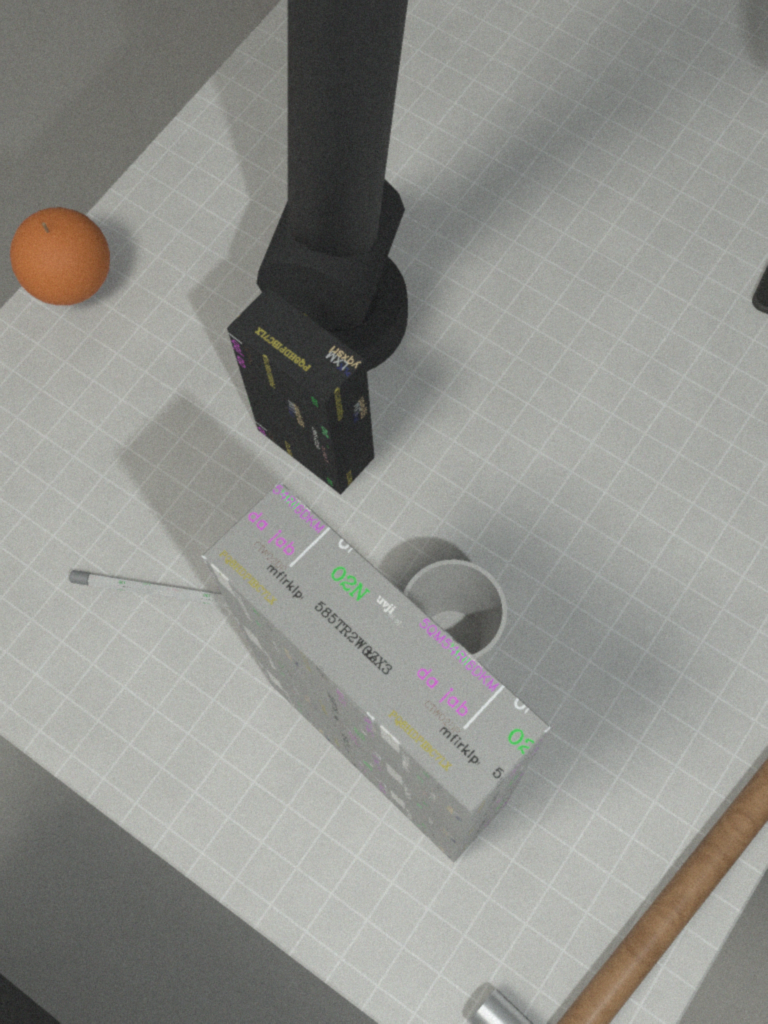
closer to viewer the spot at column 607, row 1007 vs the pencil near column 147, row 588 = The spot at column 607, row 1007
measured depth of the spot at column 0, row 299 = 203.7 centimetres
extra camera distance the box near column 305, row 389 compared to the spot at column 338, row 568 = 18.7 centimetres
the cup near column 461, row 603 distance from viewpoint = 85.4 centimetres
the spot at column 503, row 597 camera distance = 79.1 centimetres
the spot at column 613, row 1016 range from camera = 75.9 centimetres
